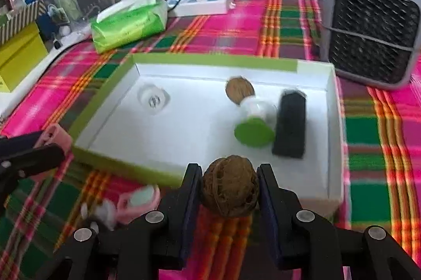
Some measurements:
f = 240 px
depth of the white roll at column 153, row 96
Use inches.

9.4

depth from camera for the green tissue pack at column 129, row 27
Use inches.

14.7

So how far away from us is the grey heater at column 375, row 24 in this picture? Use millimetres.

194

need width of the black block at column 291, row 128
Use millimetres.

25

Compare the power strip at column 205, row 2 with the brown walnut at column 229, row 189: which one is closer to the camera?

brown walnut

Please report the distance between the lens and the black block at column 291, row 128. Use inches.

7.6

